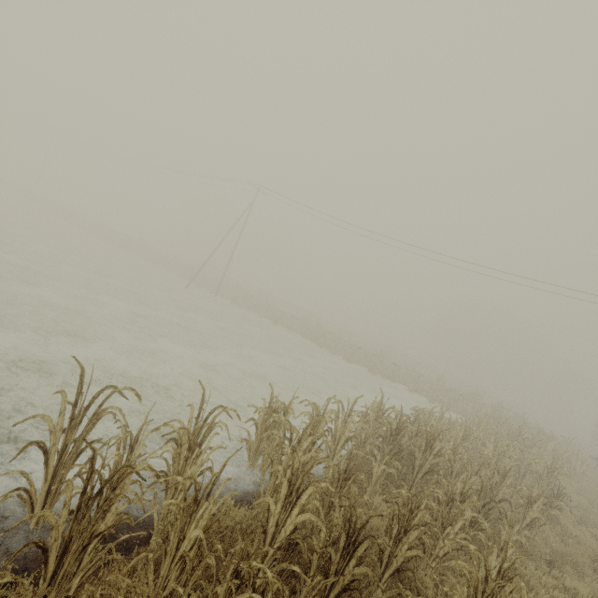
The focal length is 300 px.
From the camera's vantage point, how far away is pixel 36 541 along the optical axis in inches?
92.4

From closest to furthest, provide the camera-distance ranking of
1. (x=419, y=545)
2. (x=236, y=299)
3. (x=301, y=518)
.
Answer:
1. (x=301, y=518)
2. (x=419, y=545)
3. (x=236, y=299)

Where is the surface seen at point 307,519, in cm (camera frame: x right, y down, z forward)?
(14, 354, 479)

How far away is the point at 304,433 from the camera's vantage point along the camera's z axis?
185 inches

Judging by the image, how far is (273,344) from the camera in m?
22.7

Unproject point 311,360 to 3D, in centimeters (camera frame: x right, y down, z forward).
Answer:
(97, 469, 2289)

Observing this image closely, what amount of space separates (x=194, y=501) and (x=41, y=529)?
2155 mm

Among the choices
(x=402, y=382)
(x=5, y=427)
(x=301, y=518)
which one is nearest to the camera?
(x=301, y=518)

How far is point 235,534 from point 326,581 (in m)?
2.03

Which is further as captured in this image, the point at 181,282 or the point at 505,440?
the point at 181,282

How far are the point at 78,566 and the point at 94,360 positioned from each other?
6689mm

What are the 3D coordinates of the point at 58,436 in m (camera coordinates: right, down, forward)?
(-2.72, 1.56, 3.38)

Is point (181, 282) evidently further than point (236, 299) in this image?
Yes

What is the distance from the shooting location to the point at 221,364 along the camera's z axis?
1309 cm

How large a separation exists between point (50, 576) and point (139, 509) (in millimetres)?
1824

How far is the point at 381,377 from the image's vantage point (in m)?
25.2

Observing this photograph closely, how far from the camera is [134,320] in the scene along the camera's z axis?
1356cm

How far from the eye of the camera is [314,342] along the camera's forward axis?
28453 millimetres

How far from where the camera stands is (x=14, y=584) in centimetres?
263

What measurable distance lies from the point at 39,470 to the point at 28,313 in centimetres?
746

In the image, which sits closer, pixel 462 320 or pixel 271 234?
pixel 462 320

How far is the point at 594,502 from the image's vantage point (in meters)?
12.9
